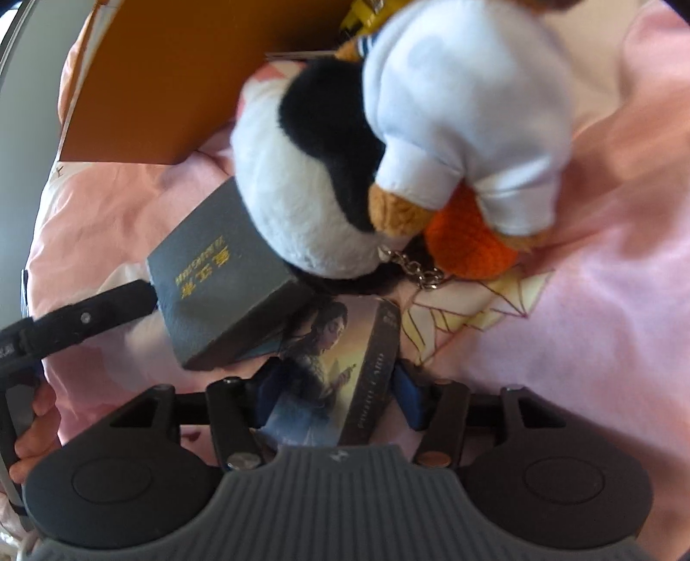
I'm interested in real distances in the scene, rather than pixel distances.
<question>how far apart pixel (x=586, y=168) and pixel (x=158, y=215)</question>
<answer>around 293 millimetres</answer>
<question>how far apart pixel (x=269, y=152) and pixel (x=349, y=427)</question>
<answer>around 104 millimetres</answer>
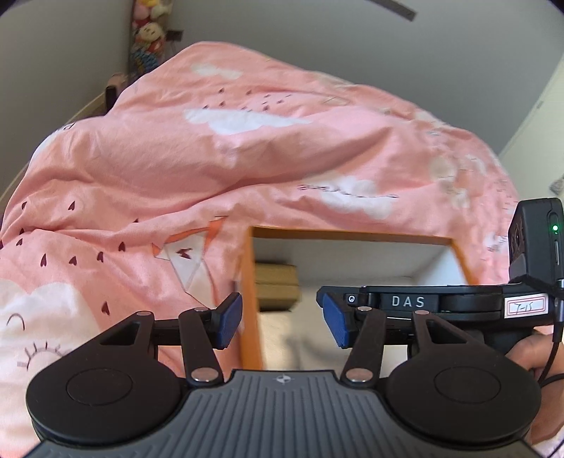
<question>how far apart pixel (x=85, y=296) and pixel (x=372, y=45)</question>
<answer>around 1993 millimetres</answer>
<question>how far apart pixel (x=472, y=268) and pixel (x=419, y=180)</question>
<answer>around 221 millimetres</answer>
